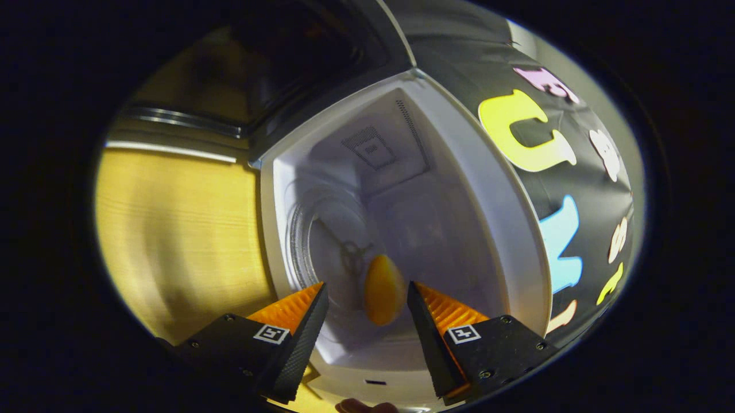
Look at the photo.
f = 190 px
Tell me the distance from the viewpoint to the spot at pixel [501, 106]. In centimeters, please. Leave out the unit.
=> 35.9
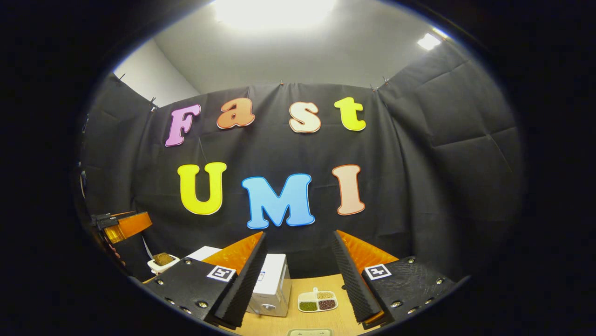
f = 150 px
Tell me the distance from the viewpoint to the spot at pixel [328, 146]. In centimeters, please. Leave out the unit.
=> 75.7
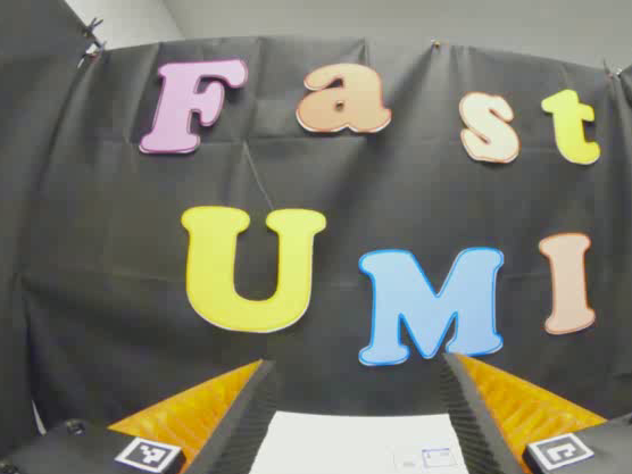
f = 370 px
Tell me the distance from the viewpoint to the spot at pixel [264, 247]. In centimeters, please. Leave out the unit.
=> 84.4
